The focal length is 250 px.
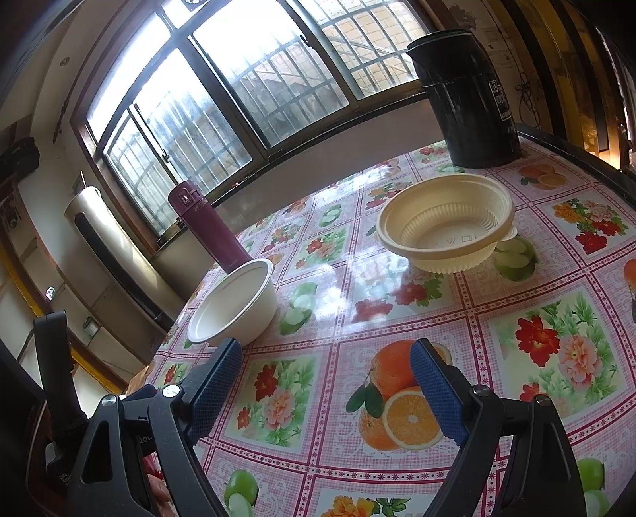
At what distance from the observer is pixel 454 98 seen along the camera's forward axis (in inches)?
10.68

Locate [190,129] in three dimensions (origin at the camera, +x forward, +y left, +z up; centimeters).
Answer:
(125.5, 90.3, 96.9)

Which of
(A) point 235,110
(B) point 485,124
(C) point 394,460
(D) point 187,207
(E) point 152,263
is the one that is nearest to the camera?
(C) point 394,460

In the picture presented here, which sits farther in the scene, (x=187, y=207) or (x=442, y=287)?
(x=187, y=207)

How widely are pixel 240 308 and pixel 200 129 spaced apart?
1514mm

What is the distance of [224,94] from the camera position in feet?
3.47

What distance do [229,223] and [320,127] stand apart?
0.80 meters

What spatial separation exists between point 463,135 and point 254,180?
1163 millimetres

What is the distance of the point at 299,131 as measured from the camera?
1181 millimetres

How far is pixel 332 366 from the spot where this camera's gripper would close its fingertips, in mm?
89

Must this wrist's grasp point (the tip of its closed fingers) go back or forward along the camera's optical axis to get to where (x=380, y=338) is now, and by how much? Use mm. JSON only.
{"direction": "forward", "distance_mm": 72}

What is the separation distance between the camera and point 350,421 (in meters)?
0.16

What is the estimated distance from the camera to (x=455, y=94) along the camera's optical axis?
26.4 centimetres

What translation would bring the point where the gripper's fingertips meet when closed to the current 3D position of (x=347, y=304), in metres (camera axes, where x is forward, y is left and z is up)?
(0.128, -0.023, 0.005)

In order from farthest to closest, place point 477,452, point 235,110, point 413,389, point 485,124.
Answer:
1. point 235,110
2. point 485,124
3. point 413,389
4. point 477,452

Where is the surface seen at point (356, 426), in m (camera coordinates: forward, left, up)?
(0.150, -0.023, -0.110)

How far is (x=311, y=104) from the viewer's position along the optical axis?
117.3 centimetres

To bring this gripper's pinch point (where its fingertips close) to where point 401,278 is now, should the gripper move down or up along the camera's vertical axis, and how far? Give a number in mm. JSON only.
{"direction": "up", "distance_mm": 31}

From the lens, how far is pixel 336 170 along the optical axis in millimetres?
1148

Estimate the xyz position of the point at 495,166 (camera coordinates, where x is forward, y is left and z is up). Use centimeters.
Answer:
(30.2, -28.1, 17.6)

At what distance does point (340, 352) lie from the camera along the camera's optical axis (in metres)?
0.21

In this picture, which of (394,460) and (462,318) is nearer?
(394,460)

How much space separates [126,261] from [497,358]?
2.07 meters

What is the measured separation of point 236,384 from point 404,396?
0.620 ft

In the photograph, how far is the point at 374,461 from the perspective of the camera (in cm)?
12.4

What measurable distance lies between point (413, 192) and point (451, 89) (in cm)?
21.1

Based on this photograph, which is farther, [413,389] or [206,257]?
[206,257]
